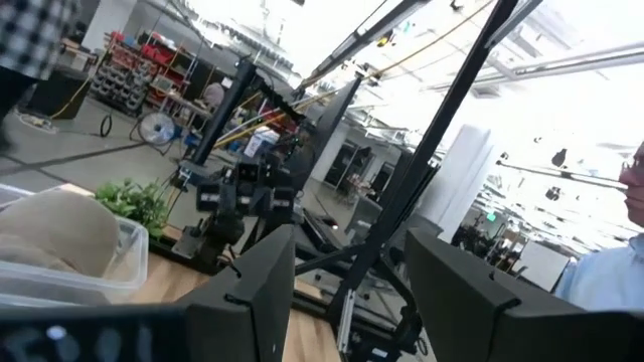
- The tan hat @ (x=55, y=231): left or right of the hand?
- Left.
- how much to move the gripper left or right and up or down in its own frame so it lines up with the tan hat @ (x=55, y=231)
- 12.8 inches left and 4.9 inches down.
